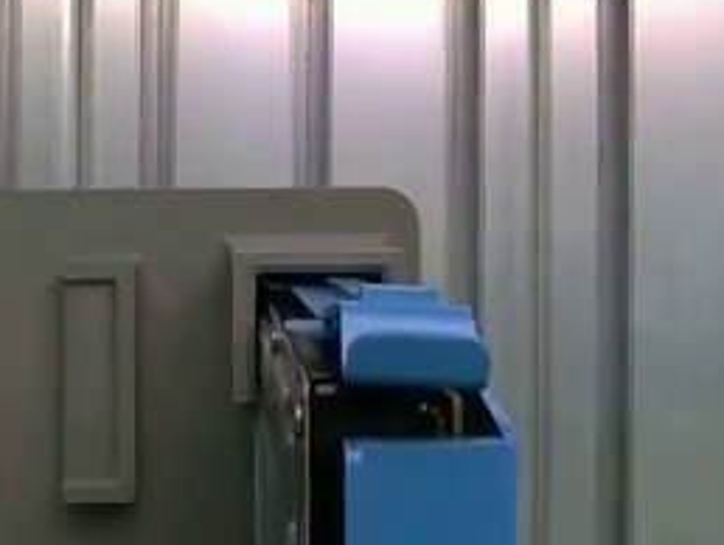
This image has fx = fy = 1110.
If I drew a straight line from the disk @ <419, 523> to the surface at <169, 268>, how long would it be? (Unit: cm) 15.6 cm
Checking: how far is the surface at <51, 268> from the surface at <374, 94>? (Unit: cm) 9.2 cm
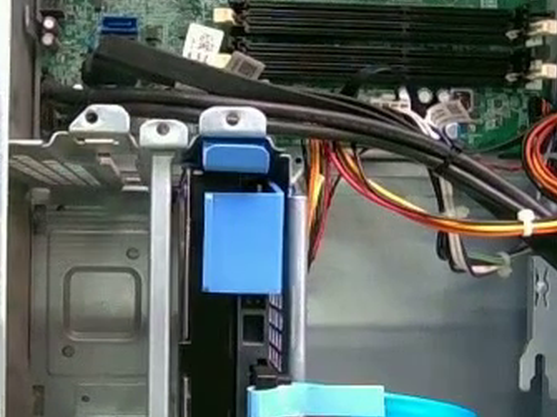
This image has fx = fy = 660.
If I drew a straight line from the surface at <320, 95> to the disk @ <243, 250>, how long would it be? (Unit: cm) 10.8 cm
Checking: how far is the surface at <72, 105> from the surface at <383, 281>? (Unit: cm) 17.5 cm
